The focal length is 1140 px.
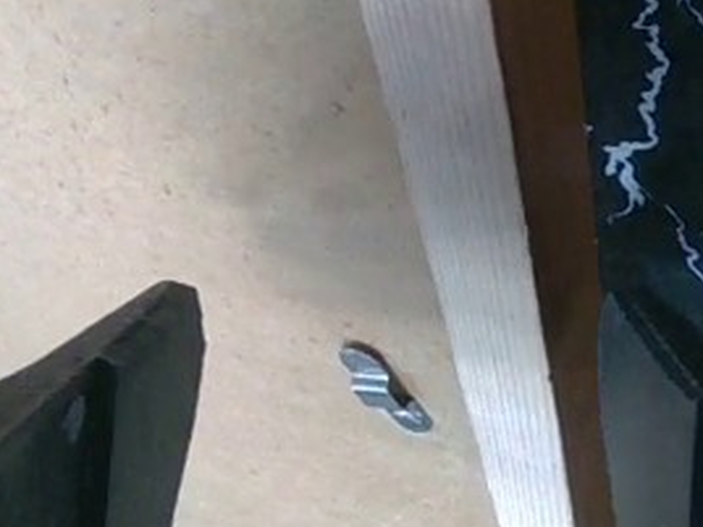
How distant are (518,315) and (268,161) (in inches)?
1.49

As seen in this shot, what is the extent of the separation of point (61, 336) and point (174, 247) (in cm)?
6.2

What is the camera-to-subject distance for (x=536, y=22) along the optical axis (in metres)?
0.12

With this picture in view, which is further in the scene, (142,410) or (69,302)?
(69,302)

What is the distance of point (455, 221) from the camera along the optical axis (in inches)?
5.33

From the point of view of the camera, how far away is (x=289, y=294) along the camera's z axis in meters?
0.17

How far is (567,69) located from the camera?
0.13m

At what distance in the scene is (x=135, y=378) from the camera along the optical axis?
119 mm

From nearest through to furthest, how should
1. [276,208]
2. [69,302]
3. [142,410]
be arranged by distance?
[142,410] < [276,208] < [69,302]

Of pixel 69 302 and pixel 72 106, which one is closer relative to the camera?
pixel 72 106

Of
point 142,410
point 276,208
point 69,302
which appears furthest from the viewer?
point 69,302

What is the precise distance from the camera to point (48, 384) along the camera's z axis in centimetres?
10.8

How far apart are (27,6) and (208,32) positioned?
1.21 inches

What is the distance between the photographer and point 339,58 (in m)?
0.13

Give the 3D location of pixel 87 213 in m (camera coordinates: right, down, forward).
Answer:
(-0.042, -0.008, 0.187)

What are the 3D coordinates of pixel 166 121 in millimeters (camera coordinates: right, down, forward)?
(-24, -19, 155)

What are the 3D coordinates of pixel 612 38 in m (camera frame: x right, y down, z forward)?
(0.030, -0.026, 0.126)

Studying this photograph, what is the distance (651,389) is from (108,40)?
8.2 cm

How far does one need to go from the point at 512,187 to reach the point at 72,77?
0.07 m

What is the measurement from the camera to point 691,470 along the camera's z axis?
0.307ft

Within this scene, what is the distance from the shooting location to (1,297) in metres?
0.23

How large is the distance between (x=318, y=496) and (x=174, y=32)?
122 millimetres
